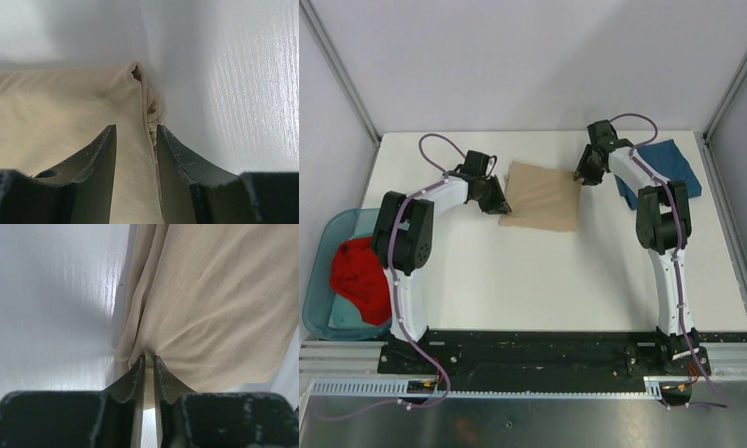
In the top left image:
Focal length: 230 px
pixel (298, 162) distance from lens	17.1 cm
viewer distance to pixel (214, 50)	15.6 cm
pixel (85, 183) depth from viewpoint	6.0 cm
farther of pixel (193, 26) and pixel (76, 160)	pixel (193, 26)
